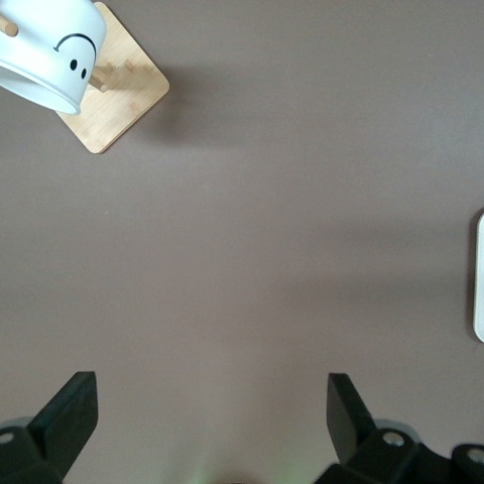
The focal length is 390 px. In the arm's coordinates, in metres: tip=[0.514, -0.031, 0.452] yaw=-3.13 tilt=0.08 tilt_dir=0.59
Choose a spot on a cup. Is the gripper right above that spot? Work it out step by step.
Cup: pixel (44, 65)
Going straight down, the gripper lands at: (250, 247)
Error right in the image ≈ -0.154 m
Error up in the image ≈ 0.192 m
Image right, in the arm's axes = (cos(yaw), sin(yaw)) = (cos(-3.13), sin(-3.13)) = (-1.000, -0.012)
Image up, in the arm's axes = (-sin(yaw), cos(yaw)) = (0.012, -1.000)
Move = error right · image right + error up · image up = -0.154 · (-1.000, -0.012) + 0.192 · (0.012, -1.000) = (0.156, -0.190) m
Goal = tip + move = (0.514, -0.031) + (0.156, -0.190) = (0.670, -0.221) m
Length of the move = √(0.156² + (-0.190)²) = 0.246 m
Lined up (within 0.02 m)? 0.246 ≥ 0.02, so no
